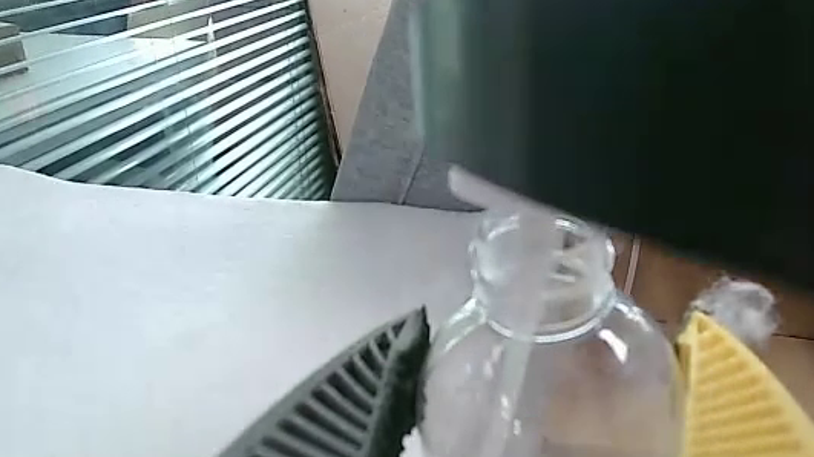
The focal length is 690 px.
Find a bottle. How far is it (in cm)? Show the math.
Position in the image: (535, 431)
Endpoints: (423, 382), (679, 382)
Span in pixels = 679 - 423 = 256 px
True span ≈ 3.8 cm
Distance from the camera = focal length × true span / span in pixels = 690 × 3.8 / 256 = 10.2 cm
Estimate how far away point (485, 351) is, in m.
0.099
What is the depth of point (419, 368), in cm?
11.0
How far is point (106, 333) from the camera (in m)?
0.357
